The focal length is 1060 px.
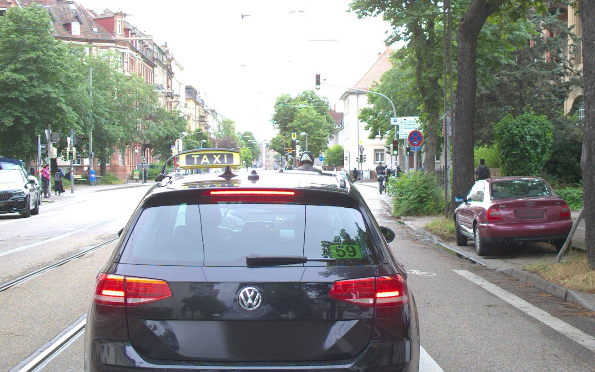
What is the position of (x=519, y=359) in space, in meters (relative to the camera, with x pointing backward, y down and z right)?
(-8.83, 1.46, 1.86)

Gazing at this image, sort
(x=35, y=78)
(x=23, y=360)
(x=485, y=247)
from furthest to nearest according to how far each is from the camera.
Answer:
1. (x=35, y=78)
2. (x=485, y=247)
3. (x=23, y=360)

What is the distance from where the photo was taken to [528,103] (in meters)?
40.1

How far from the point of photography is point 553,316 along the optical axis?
1161cm

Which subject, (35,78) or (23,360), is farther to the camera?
(35,78)

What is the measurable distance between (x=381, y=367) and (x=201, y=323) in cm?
88

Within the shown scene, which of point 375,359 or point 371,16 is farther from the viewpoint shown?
point 371,16

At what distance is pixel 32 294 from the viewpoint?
41.9 feet

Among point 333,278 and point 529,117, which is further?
point 529,117

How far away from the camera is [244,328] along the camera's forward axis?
4.98 metres

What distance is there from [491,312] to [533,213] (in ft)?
23.8

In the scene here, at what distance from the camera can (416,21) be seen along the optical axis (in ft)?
105

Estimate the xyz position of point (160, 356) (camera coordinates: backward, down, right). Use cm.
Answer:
(-503, 82, -64)

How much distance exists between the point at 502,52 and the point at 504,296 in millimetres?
24985

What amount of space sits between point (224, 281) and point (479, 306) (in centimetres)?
760

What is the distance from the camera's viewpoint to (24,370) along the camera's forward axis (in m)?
7.95

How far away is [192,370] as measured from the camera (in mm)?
4998

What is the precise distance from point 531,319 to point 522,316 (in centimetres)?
17

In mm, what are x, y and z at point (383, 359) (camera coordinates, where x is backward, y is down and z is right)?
(-5047, 838, 417)

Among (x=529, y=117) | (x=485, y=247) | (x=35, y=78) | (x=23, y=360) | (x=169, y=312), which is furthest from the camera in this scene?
(x=35, y=78)

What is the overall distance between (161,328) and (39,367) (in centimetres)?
362

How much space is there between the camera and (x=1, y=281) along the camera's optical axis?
14.3 metres

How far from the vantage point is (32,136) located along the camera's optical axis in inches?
3013
